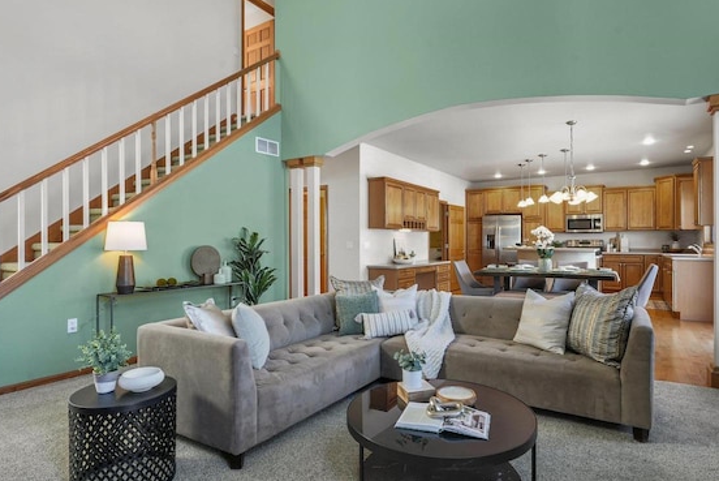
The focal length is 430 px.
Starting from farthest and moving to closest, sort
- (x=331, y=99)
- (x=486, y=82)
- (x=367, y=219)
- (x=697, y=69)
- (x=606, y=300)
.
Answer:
(x=367, y=219) → (x=331, y=99) → (x=486, y=82) → (x=697, y=69) → (x=606, y=300)

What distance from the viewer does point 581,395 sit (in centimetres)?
275

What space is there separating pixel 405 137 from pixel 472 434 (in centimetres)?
536

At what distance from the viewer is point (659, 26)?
3686mm

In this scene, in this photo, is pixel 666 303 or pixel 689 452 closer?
pixel 689 452

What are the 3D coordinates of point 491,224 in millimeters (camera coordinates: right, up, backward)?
(3199, 377, -10317)

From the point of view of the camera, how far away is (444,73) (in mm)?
4727

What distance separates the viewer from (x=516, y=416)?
6.75 feet

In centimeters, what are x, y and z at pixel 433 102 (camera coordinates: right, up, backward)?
(83, 154, -480)

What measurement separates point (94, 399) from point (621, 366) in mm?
2981

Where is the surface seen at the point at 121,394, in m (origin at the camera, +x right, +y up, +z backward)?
(-1.18, -0.76, -2.20)

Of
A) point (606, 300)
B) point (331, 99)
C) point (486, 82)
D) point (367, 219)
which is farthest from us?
point (367, 219)

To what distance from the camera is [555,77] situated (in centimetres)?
411

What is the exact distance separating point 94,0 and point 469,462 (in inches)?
248

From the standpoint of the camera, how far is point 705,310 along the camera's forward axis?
618 centimetres

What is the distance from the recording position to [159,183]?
4.77 metres

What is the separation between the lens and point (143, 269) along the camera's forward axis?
4692mm

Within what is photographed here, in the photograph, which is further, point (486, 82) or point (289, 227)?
point (289, 227)

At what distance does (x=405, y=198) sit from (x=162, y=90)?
156 inches

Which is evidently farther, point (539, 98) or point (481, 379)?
point (539, 98)

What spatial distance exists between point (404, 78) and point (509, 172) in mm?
5462

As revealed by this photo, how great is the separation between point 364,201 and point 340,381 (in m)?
4.09

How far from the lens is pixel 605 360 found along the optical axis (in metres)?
2.80
